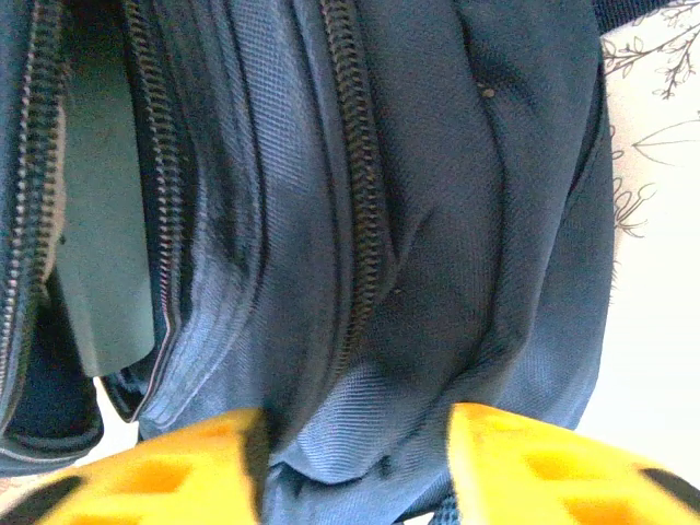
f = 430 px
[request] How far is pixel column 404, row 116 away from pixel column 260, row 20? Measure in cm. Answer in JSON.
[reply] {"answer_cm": 3.3}
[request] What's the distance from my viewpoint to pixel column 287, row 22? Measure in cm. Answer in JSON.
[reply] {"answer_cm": 7.5}
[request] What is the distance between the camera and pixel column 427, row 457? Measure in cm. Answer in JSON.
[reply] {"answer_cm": 10.6}
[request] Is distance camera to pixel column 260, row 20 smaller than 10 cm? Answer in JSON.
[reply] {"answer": true}
